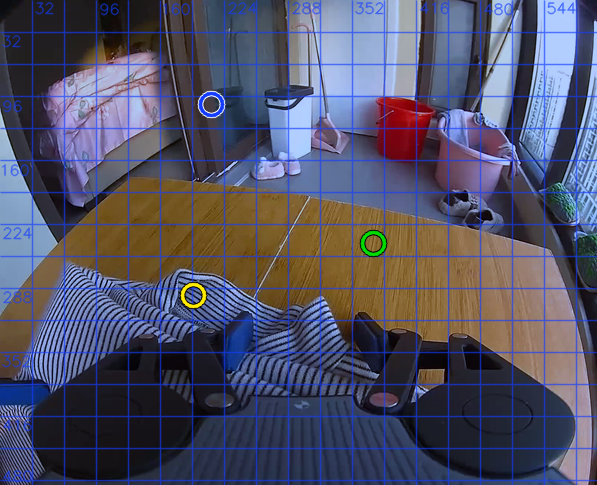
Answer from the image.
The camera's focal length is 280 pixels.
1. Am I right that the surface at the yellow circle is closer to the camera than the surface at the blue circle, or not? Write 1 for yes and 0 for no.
1
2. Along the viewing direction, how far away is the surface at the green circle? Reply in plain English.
8.6 in or so.
